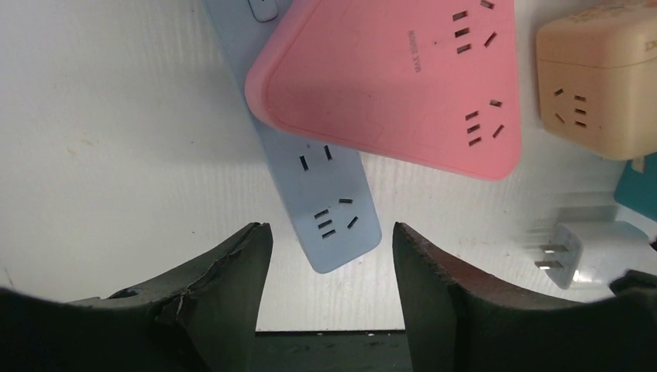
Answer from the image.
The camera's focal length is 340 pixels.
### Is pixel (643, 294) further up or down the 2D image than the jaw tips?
Down.

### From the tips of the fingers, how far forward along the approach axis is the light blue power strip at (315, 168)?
3.0 centimeters.

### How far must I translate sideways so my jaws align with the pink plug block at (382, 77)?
Right: 2.2 centimeters.

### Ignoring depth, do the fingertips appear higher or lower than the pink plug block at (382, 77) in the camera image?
Lower.

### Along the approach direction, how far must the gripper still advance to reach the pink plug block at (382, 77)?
3.4 centimeters.

